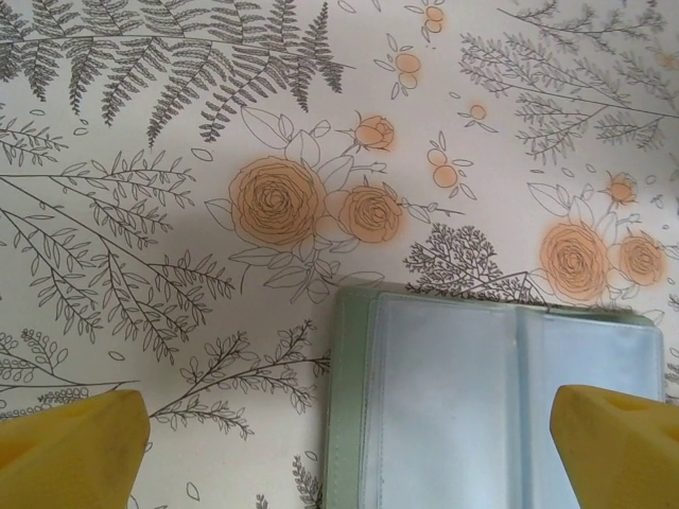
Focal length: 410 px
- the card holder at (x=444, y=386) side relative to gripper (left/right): right
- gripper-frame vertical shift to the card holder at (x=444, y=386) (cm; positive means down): 5.3
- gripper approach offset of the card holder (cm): 6.2
